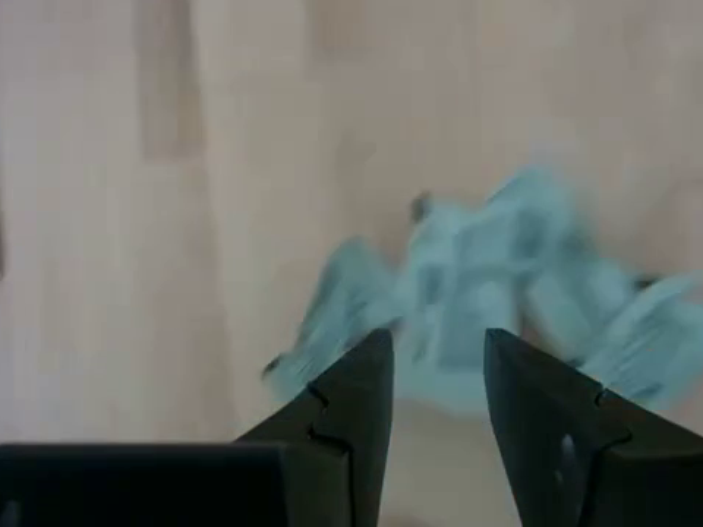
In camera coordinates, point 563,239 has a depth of 124 mm.
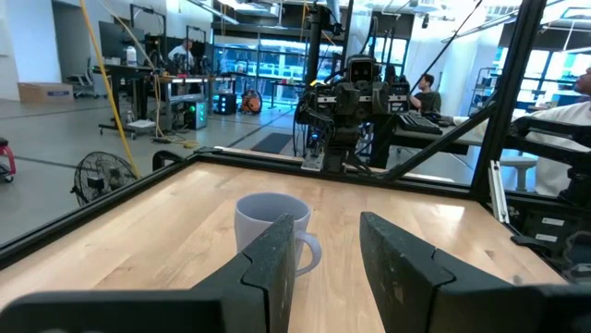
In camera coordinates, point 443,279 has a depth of 60 mm.
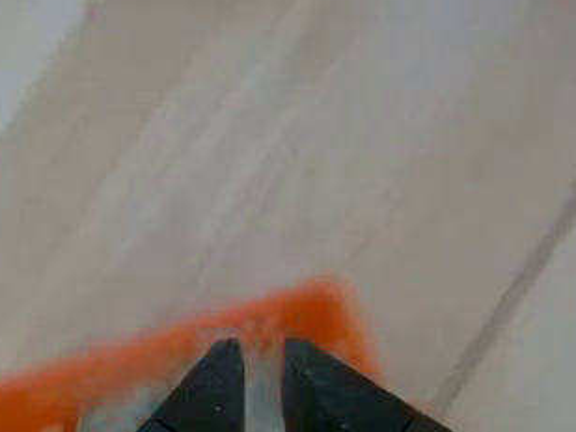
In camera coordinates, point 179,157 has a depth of 224 mm.
